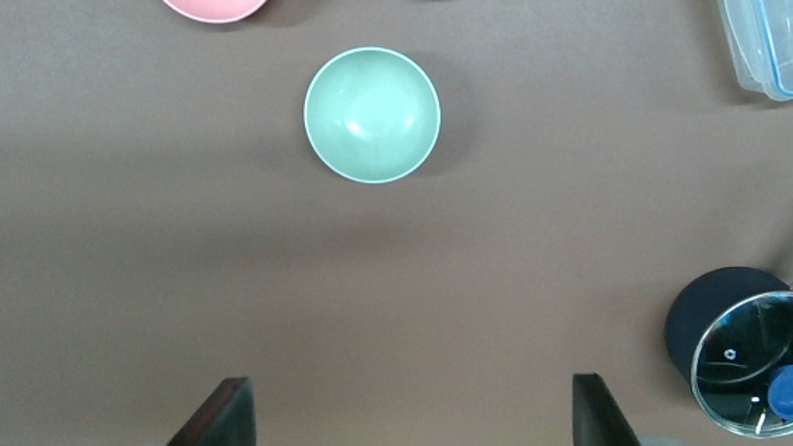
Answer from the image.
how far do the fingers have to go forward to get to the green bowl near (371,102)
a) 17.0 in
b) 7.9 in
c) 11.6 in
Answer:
a
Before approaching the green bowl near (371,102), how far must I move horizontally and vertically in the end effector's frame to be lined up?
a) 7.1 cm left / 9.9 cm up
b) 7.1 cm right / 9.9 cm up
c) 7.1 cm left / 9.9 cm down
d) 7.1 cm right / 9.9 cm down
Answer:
a
